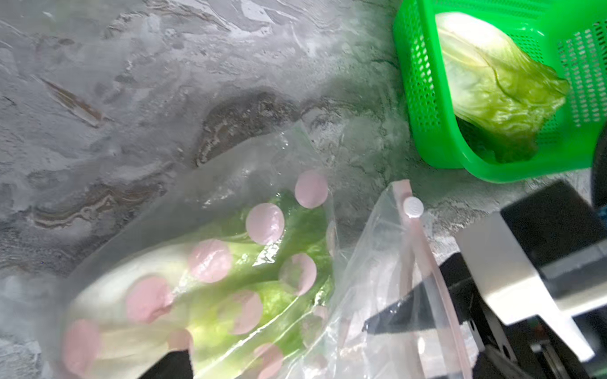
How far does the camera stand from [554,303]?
3.99 inches

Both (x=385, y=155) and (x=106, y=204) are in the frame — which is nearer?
(x=106, y=204)

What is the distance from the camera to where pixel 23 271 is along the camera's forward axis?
9.57 inches

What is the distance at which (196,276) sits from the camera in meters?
0.22

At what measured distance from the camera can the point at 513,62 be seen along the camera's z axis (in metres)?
0.31

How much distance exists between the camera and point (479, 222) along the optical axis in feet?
0.38

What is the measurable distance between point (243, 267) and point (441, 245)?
24.5 cm

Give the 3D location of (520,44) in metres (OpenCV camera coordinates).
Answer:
(0.346, -0.215, 0.447)

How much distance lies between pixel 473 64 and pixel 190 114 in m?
0.29

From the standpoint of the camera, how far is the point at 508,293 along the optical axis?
4.02 inches

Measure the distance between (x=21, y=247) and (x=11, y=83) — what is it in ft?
0.40

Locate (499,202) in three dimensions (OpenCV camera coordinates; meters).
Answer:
(0.273, 0.017, 0.390)

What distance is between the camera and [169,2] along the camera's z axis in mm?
307

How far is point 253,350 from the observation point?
0.718 ft

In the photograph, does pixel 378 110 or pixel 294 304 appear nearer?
pixel 294 304

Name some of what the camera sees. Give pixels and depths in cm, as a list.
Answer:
- chinese cabbages (200, 304): 21.9 cm

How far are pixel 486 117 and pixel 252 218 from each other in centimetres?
27.3

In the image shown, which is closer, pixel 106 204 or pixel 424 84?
pixel 106 204
